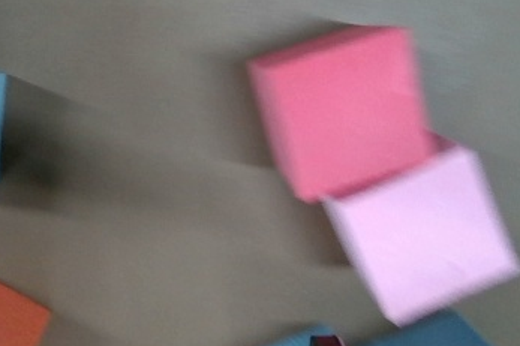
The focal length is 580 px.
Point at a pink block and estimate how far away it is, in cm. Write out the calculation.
Position in the image: (424, 238)
Opposite edges: (357, 267), (493, 202)
Apparent span = sqrt((493 - 357)^2 + (267 - 202)^2) = 151 px
Physical span: about 6.5 cm
Depth = focal length * physical span / apparent span = 580 * 6.5 / 151 = 25.0 cm
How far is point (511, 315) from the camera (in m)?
0.326
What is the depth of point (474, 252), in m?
0.255
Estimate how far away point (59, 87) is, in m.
0.297
